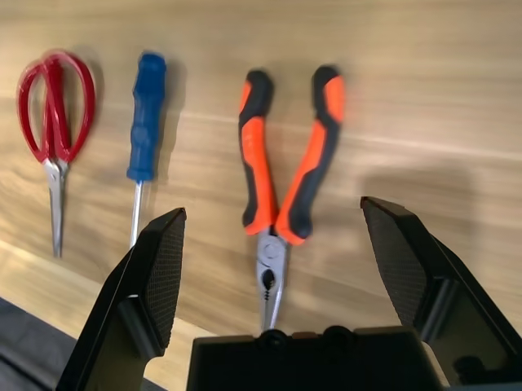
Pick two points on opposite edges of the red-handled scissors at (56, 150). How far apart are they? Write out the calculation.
Actual size ≈ 17.8 cm
Endpoints: (56, 51), (56, 256)
Apparent size = 256 - 51 = 205 px
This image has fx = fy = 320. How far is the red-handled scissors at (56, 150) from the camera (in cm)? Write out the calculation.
Distance = focal length · actual size / apparent size = 320 · 17.8 / 205 = 27.8 cm
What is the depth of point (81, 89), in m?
0.275
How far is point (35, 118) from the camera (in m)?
0.298
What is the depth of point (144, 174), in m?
0.229
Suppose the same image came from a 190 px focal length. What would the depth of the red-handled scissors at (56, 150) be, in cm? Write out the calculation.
Distance = focal length · actual size / apparent size = 190 · 17.8 / 205 = 16.5 cm
